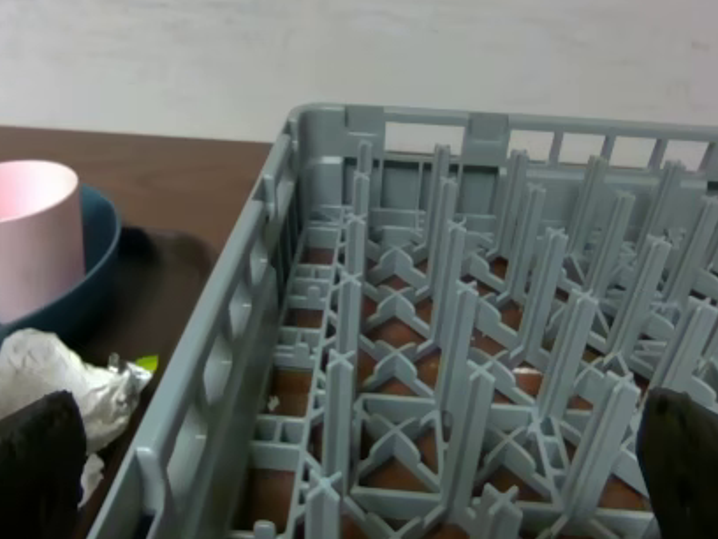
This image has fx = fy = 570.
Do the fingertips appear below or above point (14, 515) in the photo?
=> Above.
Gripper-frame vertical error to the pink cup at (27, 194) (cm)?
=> 5.2 cm down.
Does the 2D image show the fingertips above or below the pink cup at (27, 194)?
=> Below.
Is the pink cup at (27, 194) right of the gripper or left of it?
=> Left.
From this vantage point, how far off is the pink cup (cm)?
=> Approx. 34.3 cm.
